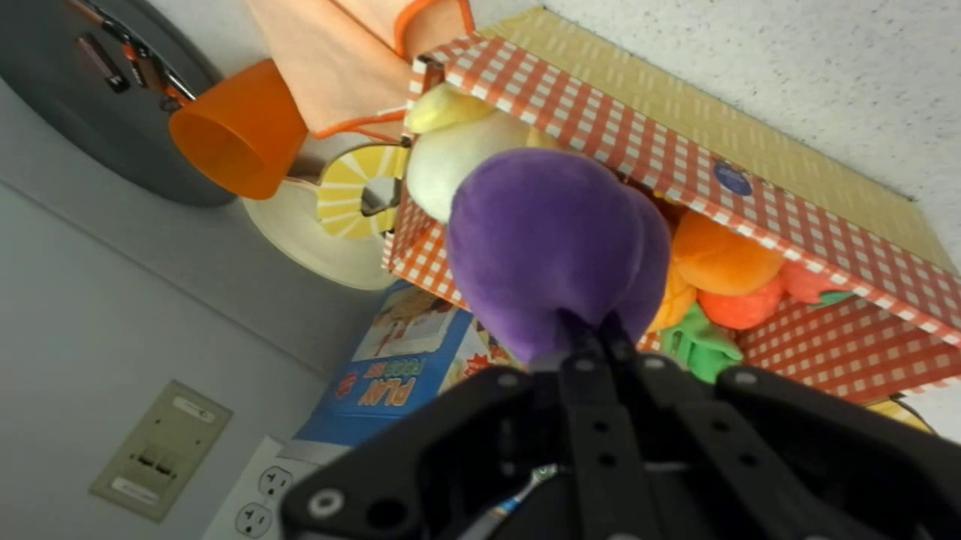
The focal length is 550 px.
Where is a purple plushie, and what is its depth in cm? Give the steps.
Position in the image: (552, 233)
Edges: (527, 148), (583, 323)
Size in pixels = sqrt((583 - 527)**2 + (323 - 148)**2) = 184 px
Actual size ~ 5.6 cm
Distance from the camera = focal length * actual size / size in pixels = 550 * 5.6 / 184 = 16.7 cm
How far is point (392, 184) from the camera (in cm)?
28.7
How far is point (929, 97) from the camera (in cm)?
24.4
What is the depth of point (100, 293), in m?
0.543
